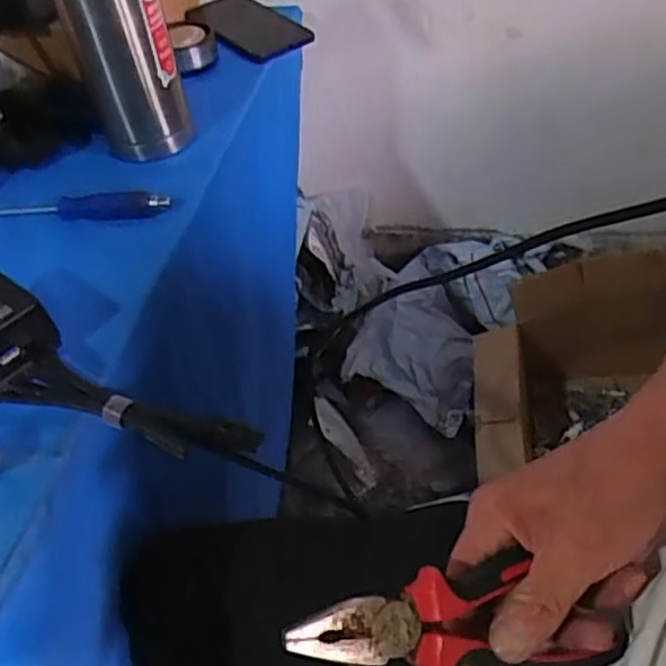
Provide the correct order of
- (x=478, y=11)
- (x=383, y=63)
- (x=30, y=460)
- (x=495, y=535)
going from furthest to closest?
(x=383, y=63), (x=478, y=11), (x=30, y=460), (x=495, y=535)

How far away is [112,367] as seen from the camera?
1.604 feet

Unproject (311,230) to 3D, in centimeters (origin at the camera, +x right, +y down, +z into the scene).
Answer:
(-2.8, -14.3, 100.1)

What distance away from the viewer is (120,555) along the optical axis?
0.539m

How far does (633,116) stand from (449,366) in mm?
418

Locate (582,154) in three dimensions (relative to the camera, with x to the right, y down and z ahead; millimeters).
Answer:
(363, -259, 1017)

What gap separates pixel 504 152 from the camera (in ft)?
3.372

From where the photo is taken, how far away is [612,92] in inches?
35.36

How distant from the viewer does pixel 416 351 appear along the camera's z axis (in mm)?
1032

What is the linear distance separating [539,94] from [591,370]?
1.308ft

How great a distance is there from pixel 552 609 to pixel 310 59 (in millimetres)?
727

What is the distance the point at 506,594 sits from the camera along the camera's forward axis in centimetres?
30.2

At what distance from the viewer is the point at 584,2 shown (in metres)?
0.788

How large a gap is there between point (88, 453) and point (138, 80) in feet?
1.066

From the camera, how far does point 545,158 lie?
3.389ft

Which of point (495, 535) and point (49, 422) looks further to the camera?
point (49, 422)

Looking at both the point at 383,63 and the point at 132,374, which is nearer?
the point at 132,374

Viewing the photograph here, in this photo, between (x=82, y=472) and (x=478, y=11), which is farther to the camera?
(x=478, y=11)

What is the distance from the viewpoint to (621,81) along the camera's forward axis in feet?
2.878

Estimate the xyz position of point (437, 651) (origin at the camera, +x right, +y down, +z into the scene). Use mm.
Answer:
(44, 133, 294)

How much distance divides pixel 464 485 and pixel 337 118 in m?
0.547

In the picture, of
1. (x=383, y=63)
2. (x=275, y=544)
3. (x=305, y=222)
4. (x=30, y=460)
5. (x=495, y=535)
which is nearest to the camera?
(x=495, y=535)

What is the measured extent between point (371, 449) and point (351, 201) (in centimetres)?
35.4
